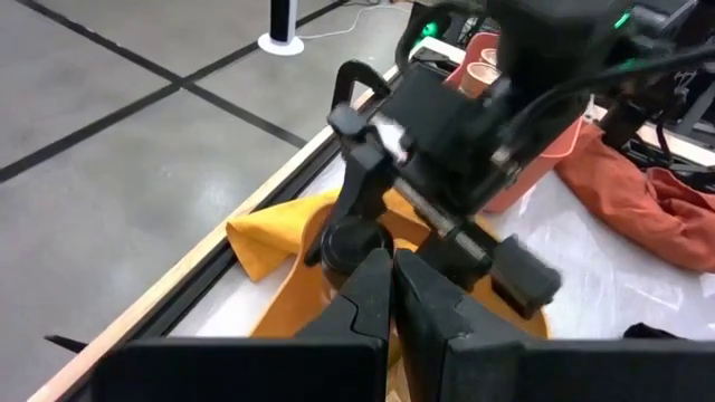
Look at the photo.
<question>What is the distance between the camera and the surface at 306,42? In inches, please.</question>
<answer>About 95.3 inches.</answer>
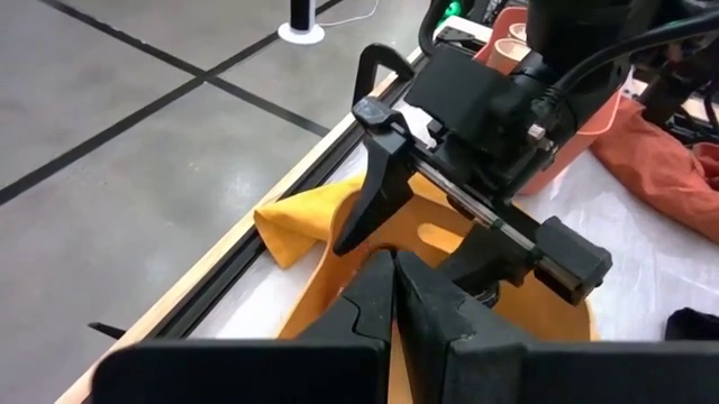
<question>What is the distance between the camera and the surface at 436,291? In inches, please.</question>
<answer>About 3.0 inches.</answer>
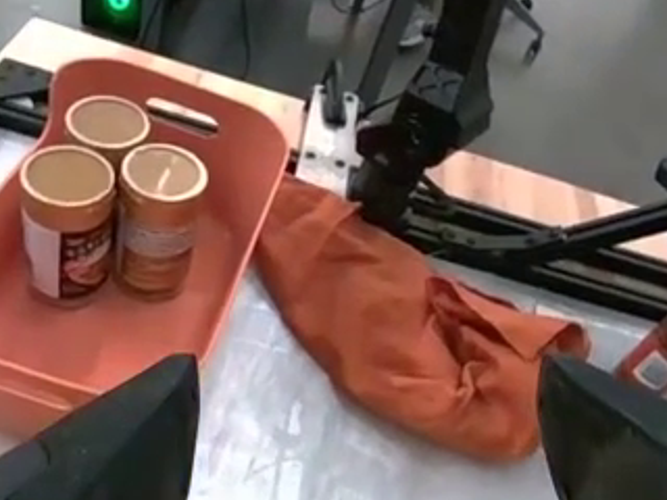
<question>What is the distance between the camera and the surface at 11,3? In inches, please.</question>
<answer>About 83.9 inches.</answer>
